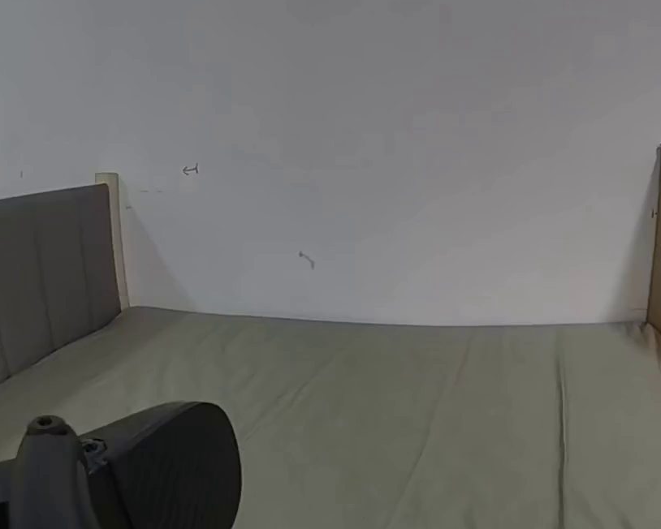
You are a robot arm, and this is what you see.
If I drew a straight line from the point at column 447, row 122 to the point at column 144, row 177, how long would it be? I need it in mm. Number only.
862
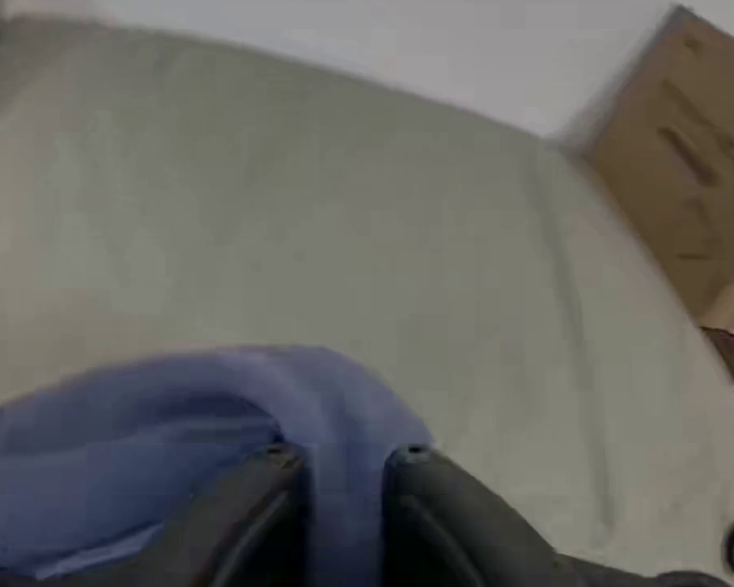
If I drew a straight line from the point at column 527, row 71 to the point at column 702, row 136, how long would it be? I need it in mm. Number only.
439
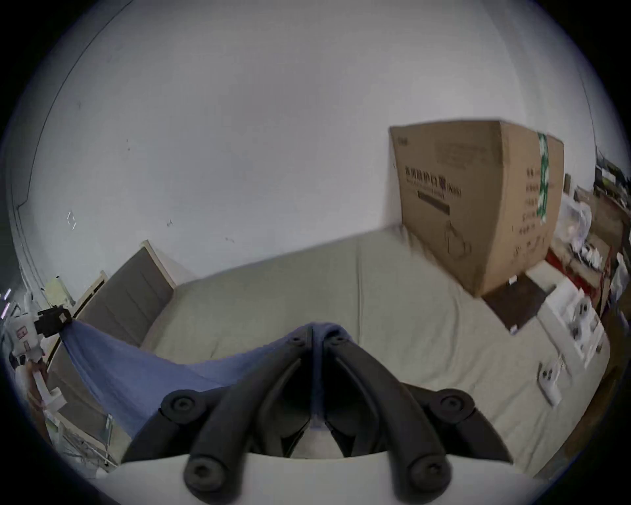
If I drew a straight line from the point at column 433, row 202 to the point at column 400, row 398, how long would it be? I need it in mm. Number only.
719
